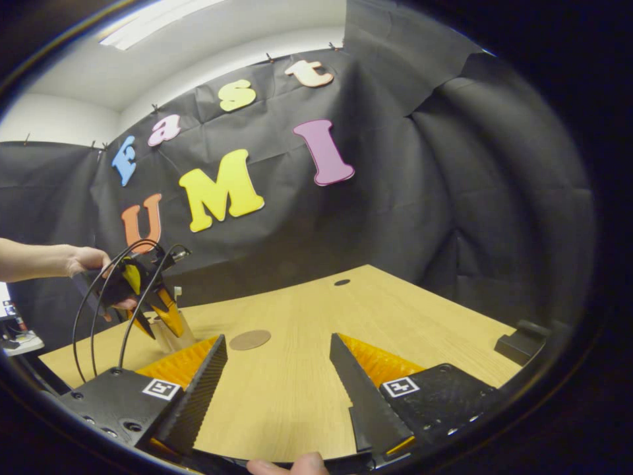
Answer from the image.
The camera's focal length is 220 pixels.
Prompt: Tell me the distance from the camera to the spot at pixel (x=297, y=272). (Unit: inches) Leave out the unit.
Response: 31.0

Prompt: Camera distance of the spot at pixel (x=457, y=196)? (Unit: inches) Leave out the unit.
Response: 25.1

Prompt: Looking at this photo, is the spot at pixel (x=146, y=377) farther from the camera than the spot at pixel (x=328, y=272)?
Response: no

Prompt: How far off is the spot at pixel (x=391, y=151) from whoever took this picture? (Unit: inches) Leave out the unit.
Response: 28.6

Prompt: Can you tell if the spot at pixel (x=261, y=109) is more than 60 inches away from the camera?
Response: no

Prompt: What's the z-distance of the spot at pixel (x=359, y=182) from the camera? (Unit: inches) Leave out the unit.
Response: 29.4

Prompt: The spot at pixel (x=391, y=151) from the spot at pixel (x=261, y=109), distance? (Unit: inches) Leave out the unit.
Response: 25.3

